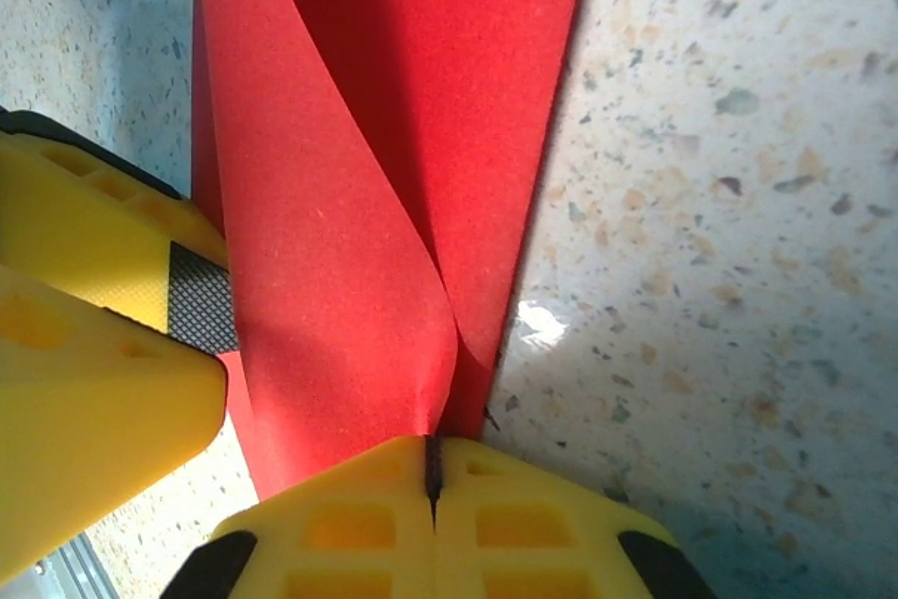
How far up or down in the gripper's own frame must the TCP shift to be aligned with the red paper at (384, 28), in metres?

0.064 up

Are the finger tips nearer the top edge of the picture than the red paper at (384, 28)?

no

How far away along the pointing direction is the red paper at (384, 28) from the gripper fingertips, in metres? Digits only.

0.022

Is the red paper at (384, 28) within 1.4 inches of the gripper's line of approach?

no

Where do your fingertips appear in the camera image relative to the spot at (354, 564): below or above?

above

